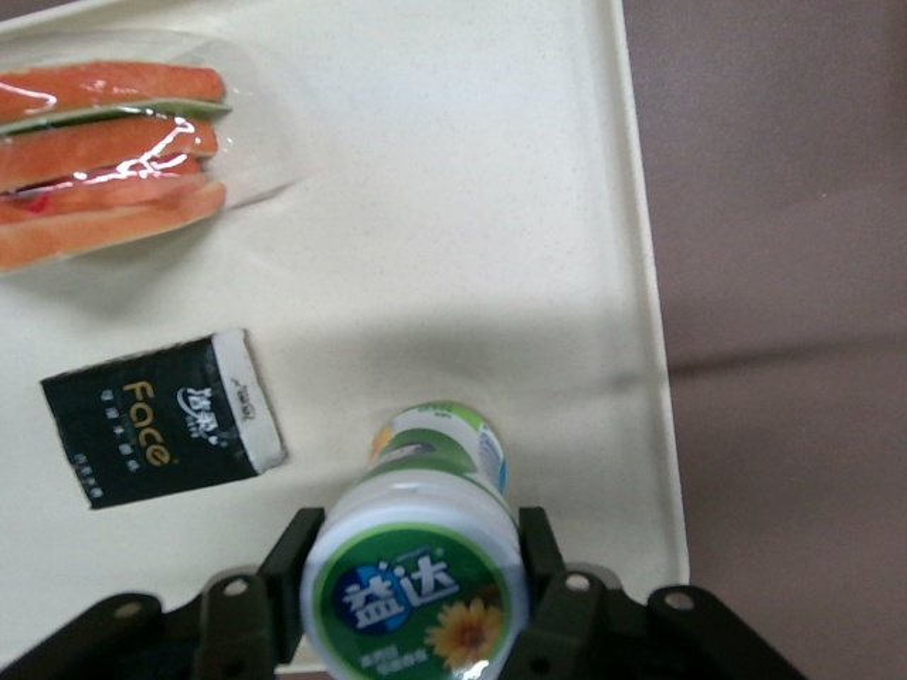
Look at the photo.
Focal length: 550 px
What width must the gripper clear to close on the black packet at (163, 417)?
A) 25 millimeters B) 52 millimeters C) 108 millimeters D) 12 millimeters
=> B) 52 millimeters
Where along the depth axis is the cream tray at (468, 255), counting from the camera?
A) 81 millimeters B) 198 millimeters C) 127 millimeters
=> B) 198 millimeters
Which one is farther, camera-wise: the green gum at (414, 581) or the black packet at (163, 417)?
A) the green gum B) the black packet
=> B) the black packet
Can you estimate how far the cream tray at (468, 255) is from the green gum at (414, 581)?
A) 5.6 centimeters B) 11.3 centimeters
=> B) 11.3 centimeters
